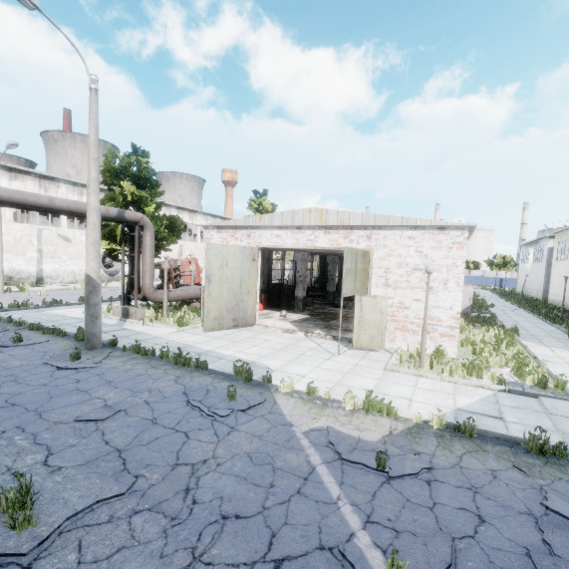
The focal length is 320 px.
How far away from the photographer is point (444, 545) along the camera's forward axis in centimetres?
367

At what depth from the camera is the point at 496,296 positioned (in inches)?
1726

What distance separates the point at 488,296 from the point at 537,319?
2208 centimetres

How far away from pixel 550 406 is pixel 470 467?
432 centimetres

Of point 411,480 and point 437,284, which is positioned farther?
point 437,284

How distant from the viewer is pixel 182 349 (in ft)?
38.2

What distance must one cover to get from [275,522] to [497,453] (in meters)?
4.37

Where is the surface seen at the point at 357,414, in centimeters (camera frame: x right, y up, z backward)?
(162, -287, -698)

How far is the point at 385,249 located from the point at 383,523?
1035cm

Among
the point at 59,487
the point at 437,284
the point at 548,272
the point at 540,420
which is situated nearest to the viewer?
the point at 59,487

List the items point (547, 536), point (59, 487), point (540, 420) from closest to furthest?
point (547, 536) < point (59, 487) < point (540, 420)

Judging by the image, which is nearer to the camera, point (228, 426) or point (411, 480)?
point (411, 480)

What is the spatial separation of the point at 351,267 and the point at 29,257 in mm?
30319

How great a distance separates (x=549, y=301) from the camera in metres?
34.2

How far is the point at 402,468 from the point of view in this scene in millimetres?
5138

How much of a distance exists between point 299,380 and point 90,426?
4.99 meters

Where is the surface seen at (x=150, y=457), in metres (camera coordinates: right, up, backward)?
(-2.19, -2.86, -5.33)

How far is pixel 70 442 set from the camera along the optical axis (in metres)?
5.69

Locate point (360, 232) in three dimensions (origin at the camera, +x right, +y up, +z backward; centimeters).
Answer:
(323, 219, -1339)

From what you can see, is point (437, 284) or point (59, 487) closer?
point (59, 487)

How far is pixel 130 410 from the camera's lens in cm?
695

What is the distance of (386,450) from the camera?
5.69 metres

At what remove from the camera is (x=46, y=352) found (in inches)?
421
